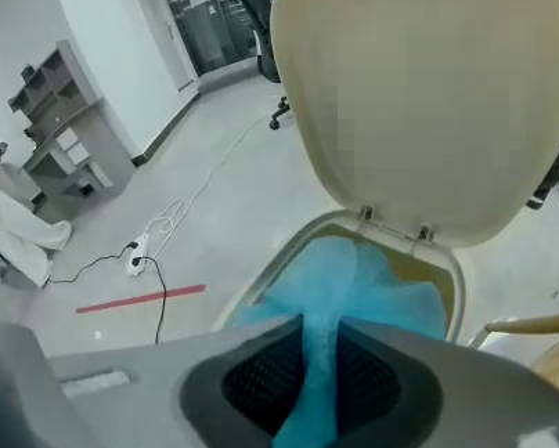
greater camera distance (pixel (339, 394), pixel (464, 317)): pixel (464, 317)
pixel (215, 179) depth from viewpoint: 1.197 metres
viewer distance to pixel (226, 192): 1.071 metres
